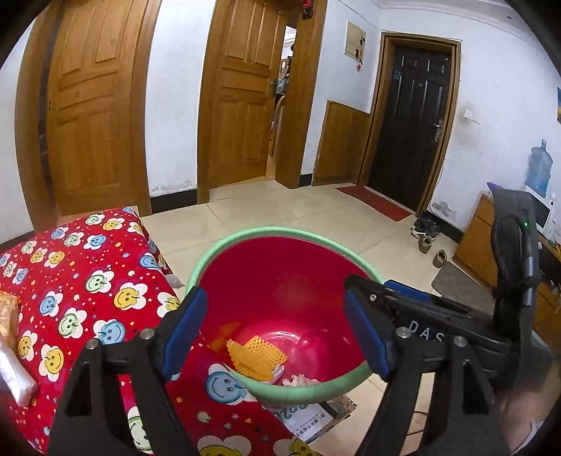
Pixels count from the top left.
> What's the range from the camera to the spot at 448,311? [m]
0.082 m
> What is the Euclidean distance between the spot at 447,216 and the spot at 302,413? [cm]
217.2 cm
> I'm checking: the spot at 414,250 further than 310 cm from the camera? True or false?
False
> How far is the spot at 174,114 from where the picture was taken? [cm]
108.7 cm
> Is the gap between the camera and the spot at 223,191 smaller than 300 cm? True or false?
True
